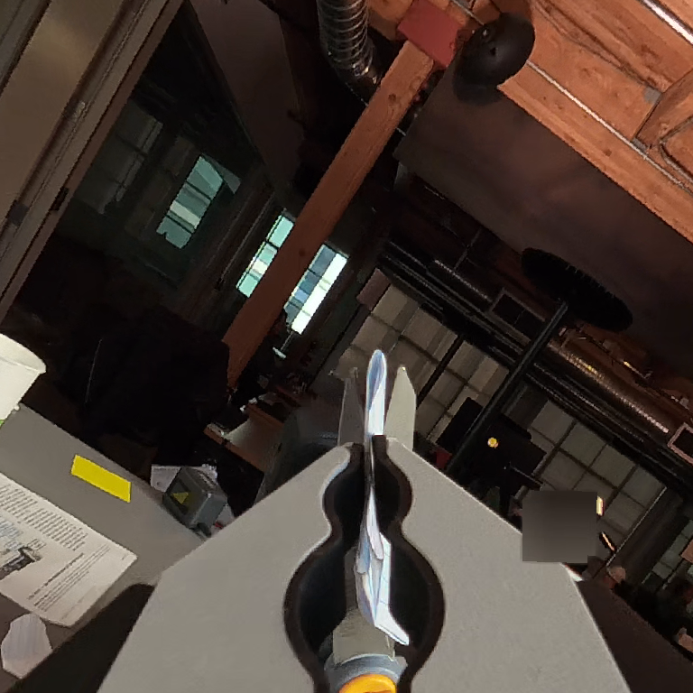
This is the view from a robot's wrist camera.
how far between point (x=307, y=236) and the yellow note seen at (x=101, y=478) Approximately 3.46 m.
Judging from the image, how far is point (x=217, y=471) from point (x=30, y=17)? Straight line: 1.98 m.
How do point (x=543, y=171) and the yellow note seen at (x=101, y=478) compare, which is closer to the camera? That's the yellow note seen at (x=101, y=478).
Guess how far point (x=217, y=471) is from the lens. It's about 3.24 m away.
Give me the range from the camera to point (x=30, y=17). 3.41 m from the camera.
Which one is more distant from the lens: point (x=375, y=374) or point (x=411, y=570)? That would be point (x=375, y=374).
